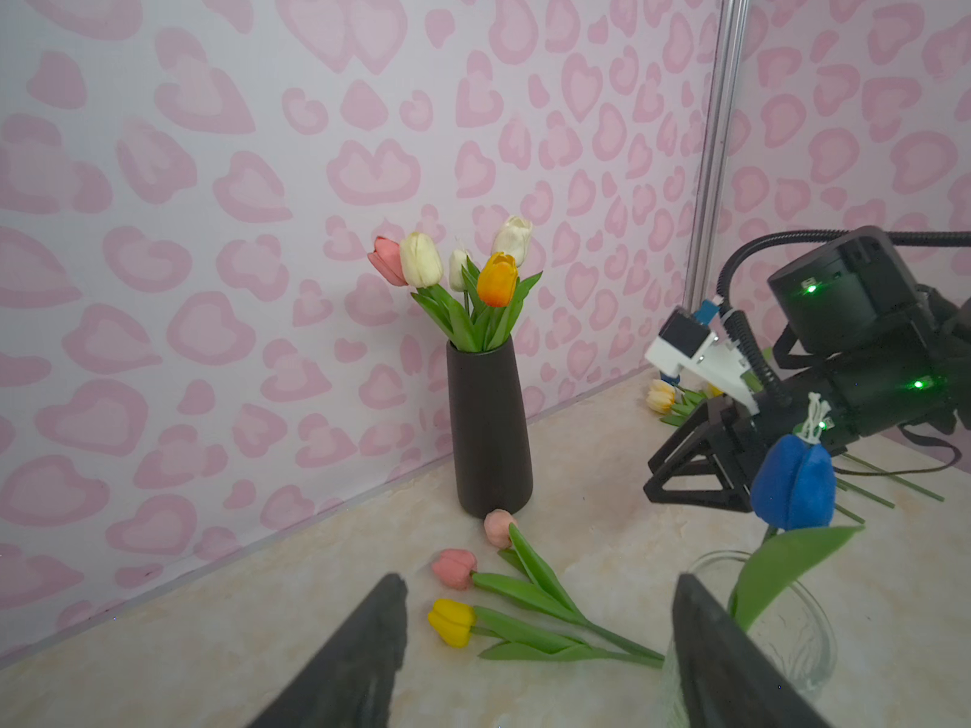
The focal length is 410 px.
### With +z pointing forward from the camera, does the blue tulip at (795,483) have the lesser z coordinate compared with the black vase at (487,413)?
yes

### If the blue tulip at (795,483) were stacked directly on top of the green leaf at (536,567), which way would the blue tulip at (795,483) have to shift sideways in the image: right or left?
left

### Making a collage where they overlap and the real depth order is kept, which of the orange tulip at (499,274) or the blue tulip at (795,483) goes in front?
the blue tulip

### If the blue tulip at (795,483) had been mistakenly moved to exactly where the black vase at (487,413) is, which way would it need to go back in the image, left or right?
right

